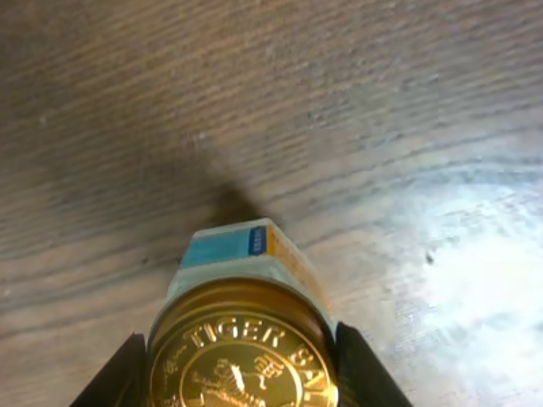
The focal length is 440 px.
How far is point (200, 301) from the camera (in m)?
0.080
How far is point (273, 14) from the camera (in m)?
0.118
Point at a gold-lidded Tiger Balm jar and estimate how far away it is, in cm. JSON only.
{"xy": [240, 339], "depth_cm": 7.7}
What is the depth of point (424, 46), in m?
0.120
